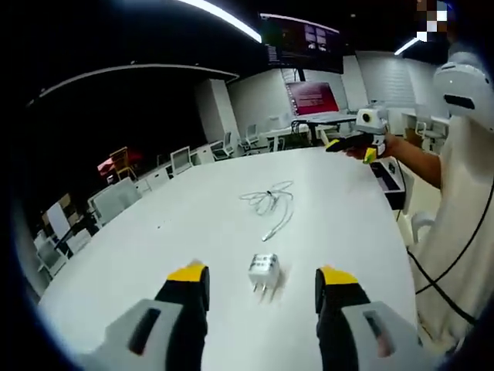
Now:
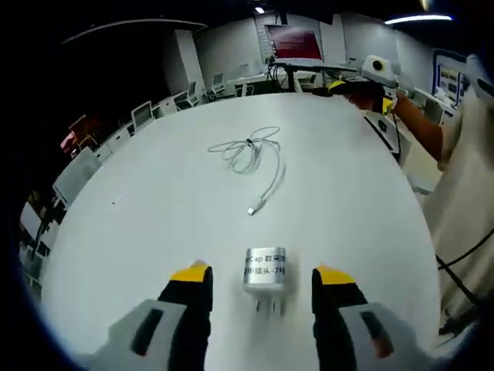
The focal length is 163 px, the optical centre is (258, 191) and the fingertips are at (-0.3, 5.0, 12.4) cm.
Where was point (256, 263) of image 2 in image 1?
[258, 260]
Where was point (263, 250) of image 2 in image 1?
[264, 255]
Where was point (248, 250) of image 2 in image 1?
[255, 255]
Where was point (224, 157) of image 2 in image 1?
[250, 203]
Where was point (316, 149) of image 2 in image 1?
[319, 197]
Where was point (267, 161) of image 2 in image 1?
[282, 207]
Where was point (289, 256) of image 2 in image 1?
[280, 264]
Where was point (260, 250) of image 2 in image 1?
[262, 254]
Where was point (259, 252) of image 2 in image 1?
[261, 255]
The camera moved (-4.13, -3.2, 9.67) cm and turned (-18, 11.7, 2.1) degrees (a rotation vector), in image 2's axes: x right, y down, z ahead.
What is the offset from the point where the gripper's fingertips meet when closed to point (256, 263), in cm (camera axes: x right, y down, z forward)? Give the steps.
Same point in image 1: (258, 260)
Lens distortion: small
With the camera's turn undone = (258, 260) rotated by (18, -11.7, -2.1) degrees = (227, 206)
Parallax in y = 206 - 263 = -57 px
Pixels from centre = 206 - 191 = 15 px
Depth = (focal length * move down - pixels from centre * move ahead) / parallax = (163 * (-3.2) - 15 * 9.67) / (-57) = (-521.6 - 145.05) / (-57) = -666.65 / (-57) = 11.7 cm
Right of the camera ≈ -0.2 cm
Down from the camera ≈ 5.5 cm
Offset = (right, down, depth) - fingertips = (-0.2, 5.5, 11.7) - (-0.3, 5.0, 12.4) = (0.1, 0.5, -0.7) cm
Between the fingers? yes
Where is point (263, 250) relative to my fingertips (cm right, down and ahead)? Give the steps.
Same point in image 1: (264, 255)
Lens distortion: small
With the camera's turn undone = (264, 255) rotated by (18, -11.7, -2.1) degrees = (232, 201)
Parallax in y = 201 - 250 = -49 px
Pixels from centre = 201 - 191 = 10 px
Depth = (focal length * move down - pixels from centre * move ahead) / parallax = (163 * (-3.2) - 10 * 9.67) / (-49) = (-521.6 - 96.7) / (-49) = -618.3 / (-49) = 12.6 cm
Right of the camera ≈ 0.4 cm
Down from the camera ≈ 4.8 cm
Offset = (right, down, depth) - fingertips = (0.4, 4.8, 12.6) - (-0.3, 5.0, 12.4) = (0.7, -0.2, 0.2) cm
Between the fingers? yes
